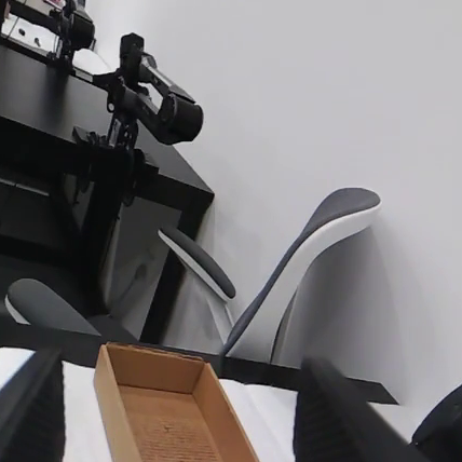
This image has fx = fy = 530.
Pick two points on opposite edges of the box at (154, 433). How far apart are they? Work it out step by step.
Physical size ~ 11.6 cm
Edge pixels: (108, 445), (235, 413)
Size in pixels = sqrt((235 - 108)**2 + (445 - 413)**2) = 131 px
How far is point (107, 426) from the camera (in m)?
0.443
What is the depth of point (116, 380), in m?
0.494
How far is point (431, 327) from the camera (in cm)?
68.0
